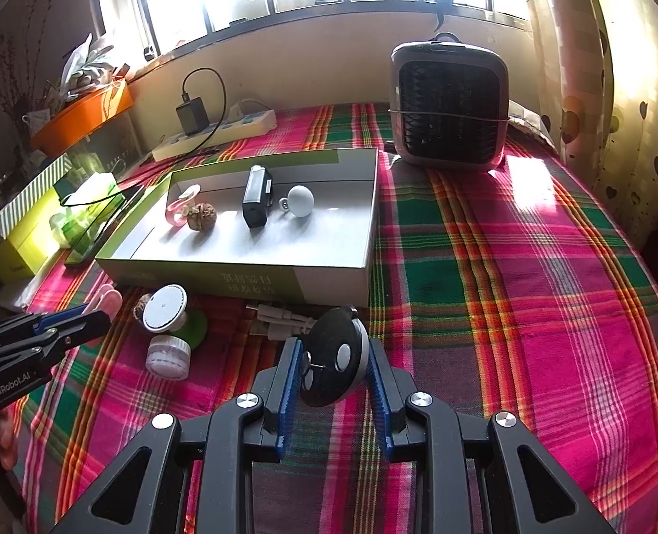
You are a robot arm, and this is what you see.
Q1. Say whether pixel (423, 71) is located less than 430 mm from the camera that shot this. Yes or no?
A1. yes

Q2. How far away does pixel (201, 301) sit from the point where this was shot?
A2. ~188 mm

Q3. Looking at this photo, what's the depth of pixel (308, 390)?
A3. ~111 mm

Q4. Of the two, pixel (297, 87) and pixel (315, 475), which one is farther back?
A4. pixel (297, 87)

